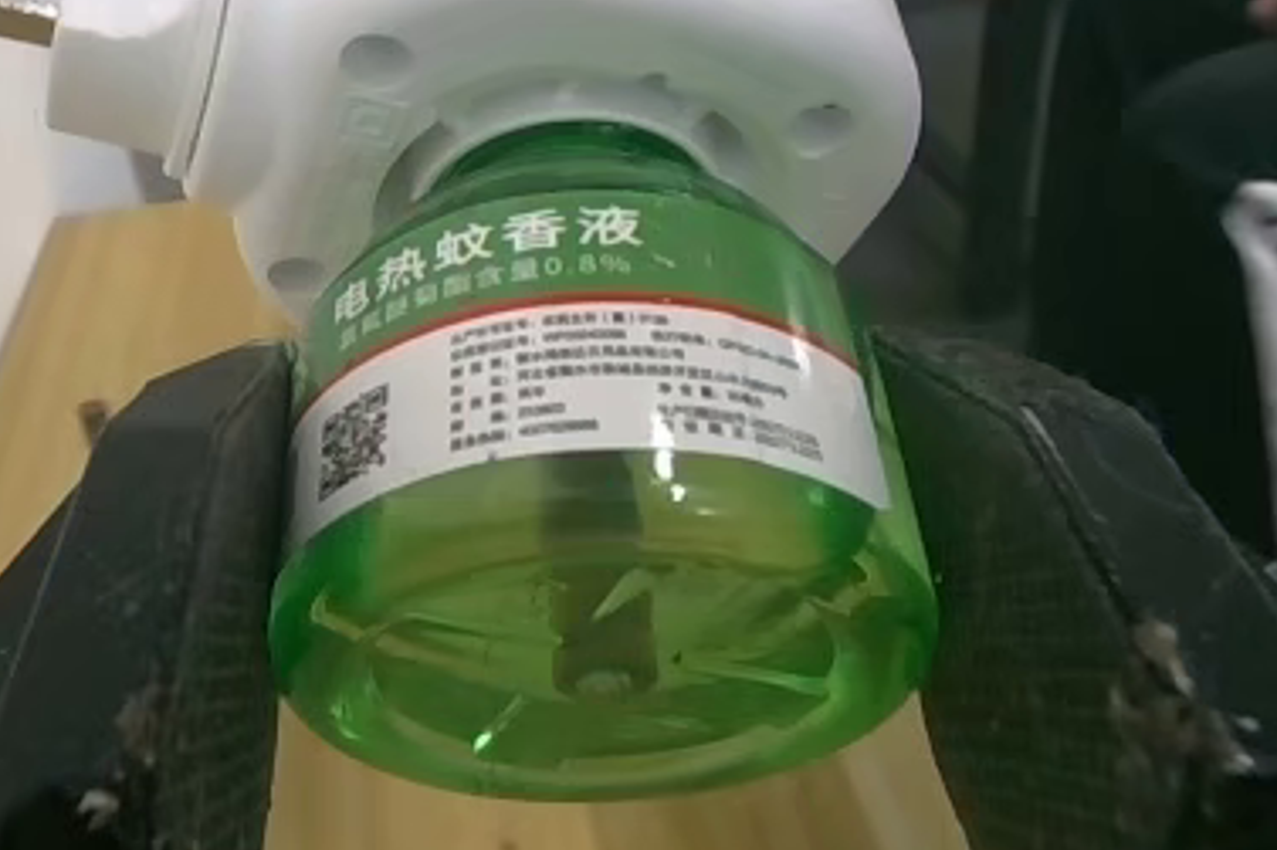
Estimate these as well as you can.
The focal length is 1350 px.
1. Say the depth of the green liquid bottle @ <611, 550>. (in millimetres)
69 mm
2. Can you estimate how wide the green liquid bottle @ <611, 550> actually is? (in millimetres)
35 mm
